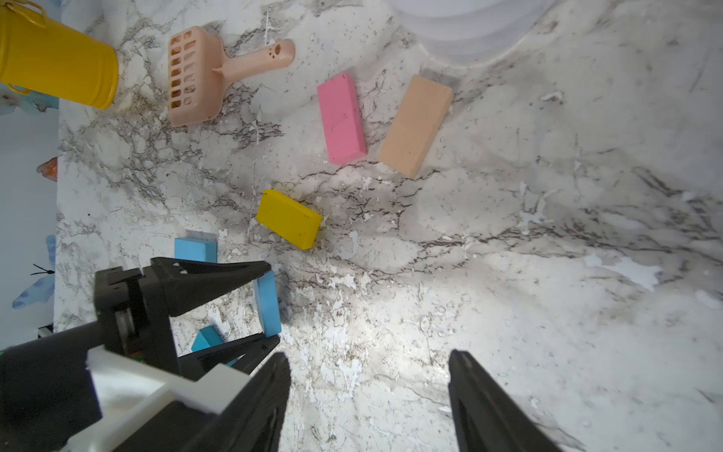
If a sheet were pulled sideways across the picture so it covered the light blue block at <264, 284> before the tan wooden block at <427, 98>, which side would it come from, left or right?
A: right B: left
B

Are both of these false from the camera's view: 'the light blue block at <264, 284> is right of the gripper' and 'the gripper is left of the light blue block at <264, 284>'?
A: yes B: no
A

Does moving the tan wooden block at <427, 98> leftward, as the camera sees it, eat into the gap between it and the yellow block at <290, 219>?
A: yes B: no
A

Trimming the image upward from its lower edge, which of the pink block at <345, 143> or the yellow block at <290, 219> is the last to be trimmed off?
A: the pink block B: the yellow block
A

